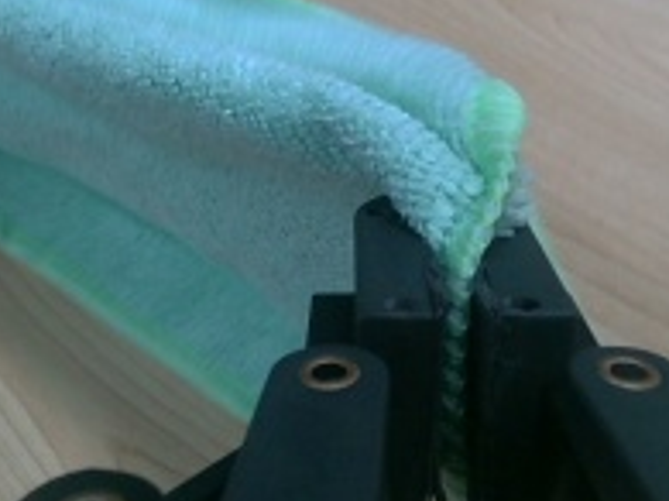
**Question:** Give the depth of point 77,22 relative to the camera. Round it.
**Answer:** ~0.16m

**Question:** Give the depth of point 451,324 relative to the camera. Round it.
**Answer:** ~0.09m

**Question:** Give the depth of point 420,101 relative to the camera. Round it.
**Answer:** ~0.11m

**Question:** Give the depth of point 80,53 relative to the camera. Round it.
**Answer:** ~0.15m

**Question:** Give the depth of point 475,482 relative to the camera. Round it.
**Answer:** ~0.08m

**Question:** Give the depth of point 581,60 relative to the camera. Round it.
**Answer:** ~0.28m

